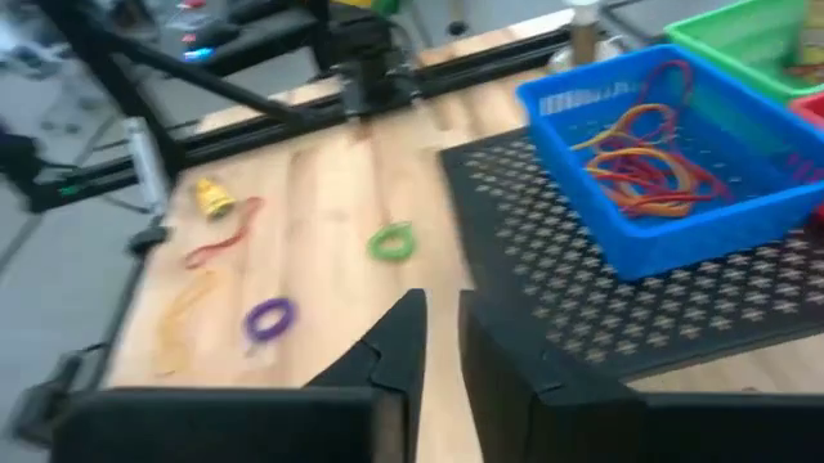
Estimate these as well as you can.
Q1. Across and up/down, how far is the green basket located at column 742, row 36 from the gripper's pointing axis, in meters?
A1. Shift 0.238 m to the right and 0.086 m up.

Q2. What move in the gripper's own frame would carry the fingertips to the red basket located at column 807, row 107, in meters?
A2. Using the gripper's own axes, the move from the fingertips to the red basket located at column 807, row 107 is 0.199 m to the right, 0.042 m up and 0.131 m forward.

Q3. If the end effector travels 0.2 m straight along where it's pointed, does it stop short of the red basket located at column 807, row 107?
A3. no

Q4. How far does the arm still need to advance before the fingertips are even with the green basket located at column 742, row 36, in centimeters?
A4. Estimated 24.5 cm.

